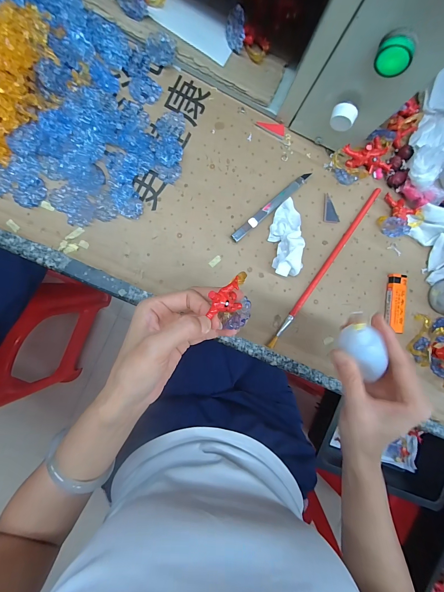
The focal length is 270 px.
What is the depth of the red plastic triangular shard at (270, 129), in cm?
34.4
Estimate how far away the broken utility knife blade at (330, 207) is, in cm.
35.4
